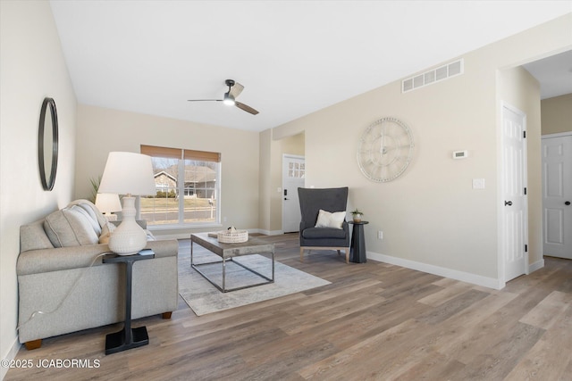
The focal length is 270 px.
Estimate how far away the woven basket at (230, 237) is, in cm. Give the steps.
Opposite edges: (217, 237), (248, 236)
True size ≈ 35.2 cm
Apparent size = √((248 - 217)² + (237 - 236)²) = 31 px
Depth = focal length × true size / apparent size = 270 × 35.2 / 31 = 306.6 cm
